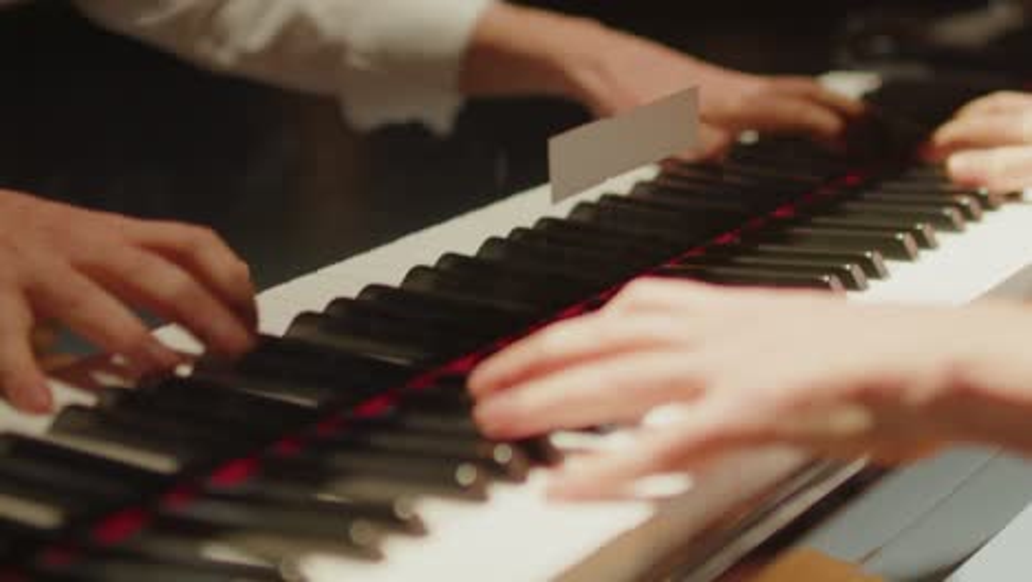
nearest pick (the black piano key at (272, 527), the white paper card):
black piano key
